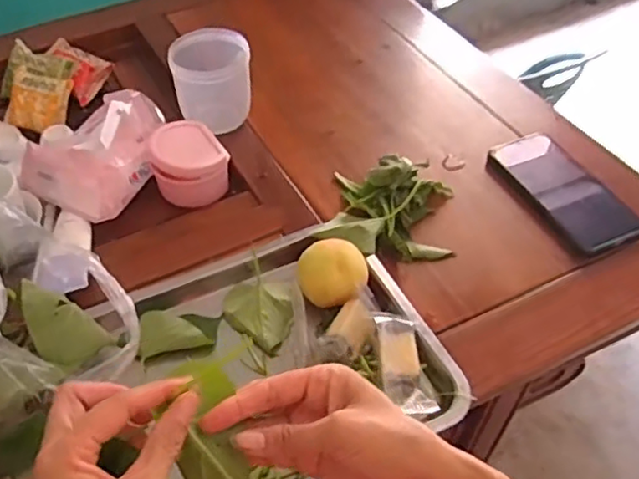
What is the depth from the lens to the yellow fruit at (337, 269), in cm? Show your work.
Opposite edges: (296, 274), (368, 274)
True size across the line of sight ≈ 6.5 cm
Size in pixels = 368 - 296 = 72 px
Focal length ≈ 630 px
Depth = focal length * true size / size in pixels = 630 * 6.5 / 72 = 56.9 cm
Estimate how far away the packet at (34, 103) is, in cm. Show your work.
Opposite edges: (46, 75), (33, 132)
True size across the line of sight ≈ 7.6 cm
Size in pixels = sqrt((46 - 33)^2 + (132 - 75)^2) = 58 px
Depth = focal length * true size / size in pixels = 630 * 7.6 / 58 = 82.6 cm
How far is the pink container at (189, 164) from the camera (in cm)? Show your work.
Opposite edges: (188, 120), (188, 208)
True size across the line of sight ≈ 10.1 cm
Size in pixels = 208 - 120 = 88 px
Depth = focal length * true size / size in pixels = 630 * 10.1 / 88 = 72.3 cm
